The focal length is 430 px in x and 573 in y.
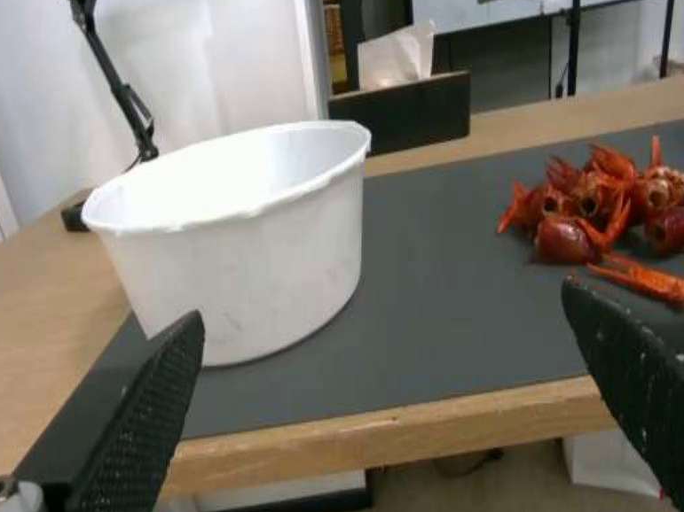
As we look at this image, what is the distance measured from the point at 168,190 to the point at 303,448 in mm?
262

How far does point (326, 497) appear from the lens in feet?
3.496

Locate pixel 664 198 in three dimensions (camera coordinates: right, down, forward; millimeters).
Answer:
(281, -37, 372)

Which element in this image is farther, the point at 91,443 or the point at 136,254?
the point at 136,254

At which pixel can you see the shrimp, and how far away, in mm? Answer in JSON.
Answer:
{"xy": [628, 210], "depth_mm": 381}

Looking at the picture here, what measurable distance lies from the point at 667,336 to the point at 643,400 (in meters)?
0.012

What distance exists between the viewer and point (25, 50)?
0.858m

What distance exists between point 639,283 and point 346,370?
0.220 metres

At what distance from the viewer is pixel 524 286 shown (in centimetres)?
36.0

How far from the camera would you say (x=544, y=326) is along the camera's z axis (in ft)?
1.050

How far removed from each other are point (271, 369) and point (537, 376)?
192mm

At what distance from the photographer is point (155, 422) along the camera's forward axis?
0.084 meters

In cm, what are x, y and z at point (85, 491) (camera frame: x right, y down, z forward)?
(-3.9, 2.7, 6.4)

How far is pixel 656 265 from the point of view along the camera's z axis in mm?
355

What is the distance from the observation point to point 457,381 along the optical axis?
29.7 centimetres

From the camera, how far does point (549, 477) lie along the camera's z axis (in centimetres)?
111.8

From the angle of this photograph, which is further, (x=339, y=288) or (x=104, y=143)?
(x=104, y=143)

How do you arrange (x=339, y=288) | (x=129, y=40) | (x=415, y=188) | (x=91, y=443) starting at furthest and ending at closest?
(x=129, y=40), (x=415, y=188), (x=339, y=288), (x=91, y=443)
